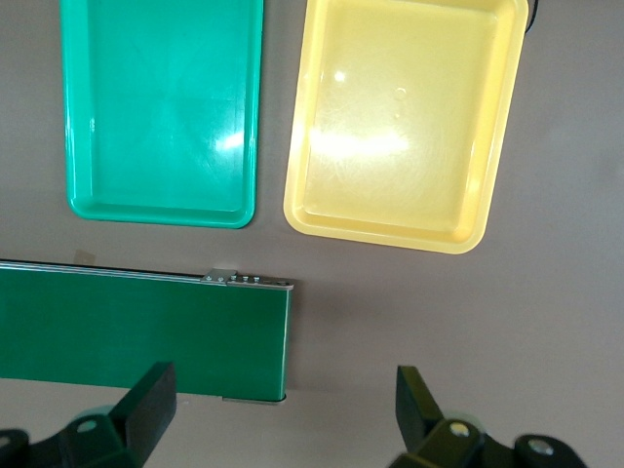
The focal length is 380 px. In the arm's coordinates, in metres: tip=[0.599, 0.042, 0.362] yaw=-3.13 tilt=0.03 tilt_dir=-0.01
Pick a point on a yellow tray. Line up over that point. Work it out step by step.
Yellow tray: at (406, 88)
Going straight down, the gripper lands at: (312, 248)
Offset right in the image: about 0.124 m
Offset up in the image: about 0.213 m
Image right, in the arm's axes = (cos(yaw), sin(yaw)) = (cos(-3.13), sin(-3.13)) = (-1.000, -0.012)
Image up, in the arm's axes = (-sin(yaw), cos(yaw)) = (0.012, -1.000)
Move = offset right * image right + offset up * image up = 0.124 * (-1.000, -0.012) + 0.213 * (0.012, -1.000) = (-0.121, -0.214) m
Target = tip + move = (0.599, 0.042) + (-0.121, -0.214) = (0.478, -0.172) m
Distance to move = sqrt((-0.121)^2 + (-0.214)^2) = 0.246 m
Lined up to begin with (within 0.02 m)? 0.246 >= 0.02, so no
